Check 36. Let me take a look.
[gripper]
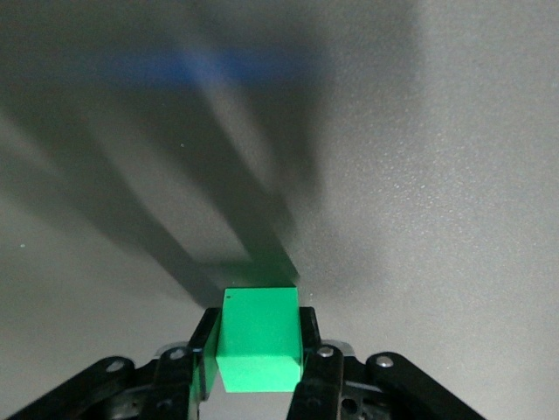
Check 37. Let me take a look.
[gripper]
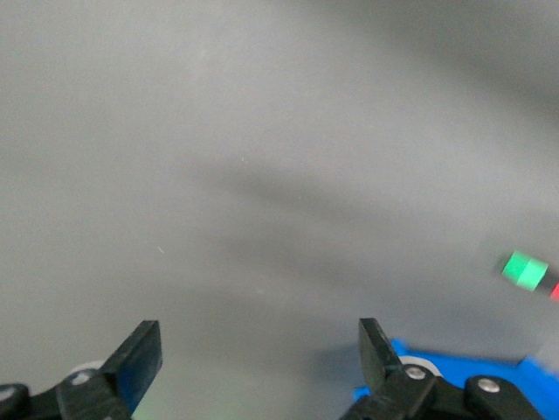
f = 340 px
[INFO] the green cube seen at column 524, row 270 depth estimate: 52.7 centimetres
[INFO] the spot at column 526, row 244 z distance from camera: 54.4 centimetres
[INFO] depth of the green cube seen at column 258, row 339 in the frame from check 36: 14.0 centimetres
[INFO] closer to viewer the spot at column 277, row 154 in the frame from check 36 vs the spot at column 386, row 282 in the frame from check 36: The spot at column 277, row 154 in the frame from check 36
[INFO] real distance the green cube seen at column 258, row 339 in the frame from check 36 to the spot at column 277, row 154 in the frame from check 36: 7.7 centimetres
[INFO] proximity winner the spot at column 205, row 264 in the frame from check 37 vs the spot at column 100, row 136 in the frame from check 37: The spot at column 100, row 136 in the frame from check 37
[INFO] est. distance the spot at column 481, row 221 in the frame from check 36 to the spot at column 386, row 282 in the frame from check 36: 4.9 centimetres
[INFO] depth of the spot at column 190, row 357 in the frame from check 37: 55.0 centimetres
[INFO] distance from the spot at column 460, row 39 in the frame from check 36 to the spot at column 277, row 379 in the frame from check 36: 13.9 centimetres
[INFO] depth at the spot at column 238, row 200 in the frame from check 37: 47.3 centimetres
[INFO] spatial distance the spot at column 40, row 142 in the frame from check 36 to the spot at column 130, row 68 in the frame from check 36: 4.3 centimetres
